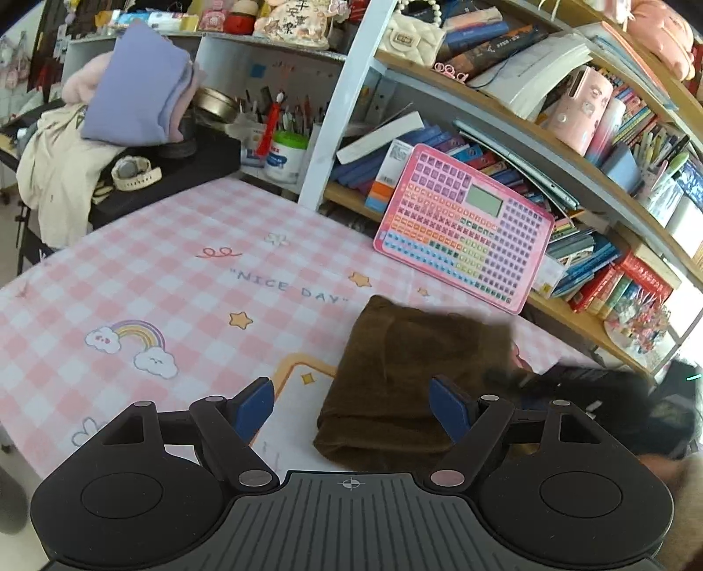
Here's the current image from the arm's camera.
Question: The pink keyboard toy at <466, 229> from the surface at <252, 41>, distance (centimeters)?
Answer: 61.2

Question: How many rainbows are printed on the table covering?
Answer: One rainbow

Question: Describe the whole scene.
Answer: A folded brown cloth item lies on a table with a pink and white checked covering decorated with stars and clouds. Behind it, a pink board covered in rows of small keys leans against shelves crowded with books, pens and plush toys. Folded clothes are piled on a dark surface to the left, and a black gripper fills the bottom of the view.

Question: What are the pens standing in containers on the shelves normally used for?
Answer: Writing or drawing

